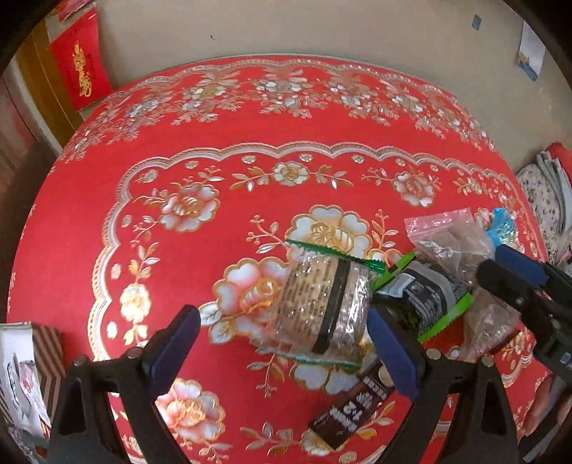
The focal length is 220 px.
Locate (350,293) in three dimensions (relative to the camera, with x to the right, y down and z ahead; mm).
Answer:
(36, 26, 112)

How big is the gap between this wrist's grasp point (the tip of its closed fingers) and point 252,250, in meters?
0.040

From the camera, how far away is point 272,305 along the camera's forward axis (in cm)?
13.0

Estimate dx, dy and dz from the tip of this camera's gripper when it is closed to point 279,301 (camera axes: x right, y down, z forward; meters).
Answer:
(-0.001, -0.005, -0.015)

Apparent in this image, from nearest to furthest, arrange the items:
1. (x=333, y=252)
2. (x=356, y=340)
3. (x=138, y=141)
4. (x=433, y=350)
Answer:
(x=433, y=350)
(x=356, y=340)
(x=333, y=252)
(x=138, y=141)

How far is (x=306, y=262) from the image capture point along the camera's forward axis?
122 mm

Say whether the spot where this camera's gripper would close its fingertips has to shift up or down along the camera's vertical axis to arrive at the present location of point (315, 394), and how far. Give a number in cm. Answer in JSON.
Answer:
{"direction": "down", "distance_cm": 5.5}

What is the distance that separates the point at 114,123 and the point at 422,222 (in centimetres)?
39.7

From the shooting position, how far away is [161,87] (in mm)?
256

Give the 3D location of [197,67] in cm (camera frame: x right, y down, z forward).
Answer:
(-16.0, -33.7, 28.9)

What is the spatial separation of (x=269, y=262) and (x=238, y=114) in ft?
0.579

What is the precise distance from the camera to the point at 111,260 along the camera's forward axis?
135mm

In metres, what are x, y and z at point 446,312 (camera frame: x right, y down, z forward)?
(0.097, 0.040, 0.098)

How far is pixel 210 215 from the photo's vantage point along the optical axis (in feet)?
0.507

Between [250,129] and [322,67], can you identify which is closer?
[250,129]

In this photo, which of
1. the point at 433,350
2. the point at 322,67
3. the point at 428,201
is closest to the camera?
the point at 433,350

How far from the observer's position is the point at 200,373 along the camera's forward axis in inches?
4.34

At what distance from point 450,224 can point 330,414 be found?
14.7 cm

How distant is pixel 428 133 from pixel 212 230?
298mm

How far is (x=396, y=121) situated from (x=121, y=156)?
34.0 centimetres

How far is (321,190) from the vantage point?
168mm

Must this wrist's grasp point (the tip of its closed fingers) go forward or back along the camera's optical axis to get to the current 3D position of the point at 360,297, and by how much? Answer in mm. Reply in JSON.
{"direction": "back", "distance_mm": 20}

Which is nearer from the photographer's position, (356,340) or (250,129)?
(356,340)

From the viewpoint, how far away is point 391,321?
90 mm

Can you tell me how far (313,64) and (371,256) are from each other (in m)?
0.366

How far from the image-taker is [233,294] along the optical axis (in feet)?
0.433
